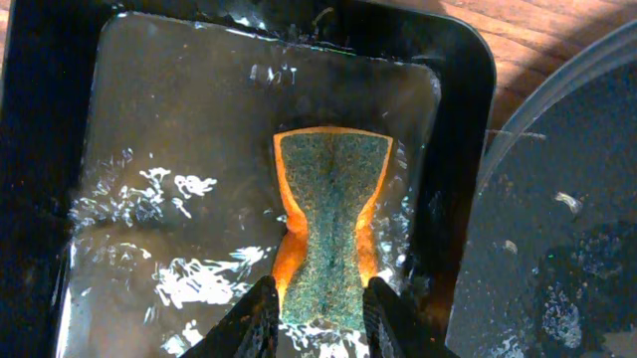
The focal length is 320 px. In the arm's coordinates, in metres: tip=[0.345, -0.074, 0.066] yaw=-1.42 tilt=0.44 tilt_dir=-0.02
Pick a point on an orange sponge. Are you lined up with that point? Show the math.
Orange sponge: pixel (333, 210)
Spot straight below the gripper: (312, 258)
Offset right in the image ≈ 0.009 m
Offset up in the image ≈ 0.020 m
Image right, in the arm's axes = (cos(yaw), sin(yaw)) = (cos(-1.42), sin(-1.42)) = (0.150, -0.989)
Image up, in the arm's axes = (-sin(yaw), cos(yaw)) = (0.989, 0.150)
Move = offset right · image right + offset up · image up = 0.009 · (0.150, -0.989) + 0.020 · (0.989, 0.150) = (0.021, -0.006) m
Goal = tip + move = (0.345, -0.074) + (0.021, -0.006) = (0.366, -0.080) m
Distance to move = √(0.021² + (-0.006)²) = 0.022 m
Lined up (within 0.02 m)? 0.022 ≥ 0.02, so no
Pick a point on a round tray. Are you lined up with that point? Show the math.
Round tray: pixel (562, 224)
Spot straight below the gripper: (312, 258)
Offset right in the image ≈ 0.138 m
Offset up in the image ≈ 0.008 m
Image right, in the arm's axes = (cos(yaw), sin(yaw)) = (cos(-1.42), sin(-1.42)) = (0.150, -0.989)
Image up, in the arm's axes = (-sin(yaw), cos(yaw)) = (0.989, 0.150)
Move = offset right · image right + offset up · image up = 0.138 · (0.150, -0.989) + 0.008 · (0.989, 0.150) = (0.029, -0.135) m
Goal = tip + move = (0.345, -0.074) + (0.029, -0.135) = (0.374, -0.209) m
Distance to move = √(0.029² + (-0.135)²) = 0.138 m
Lined up (within 0.02 m)? 0.138 ≥ 0.02, so no
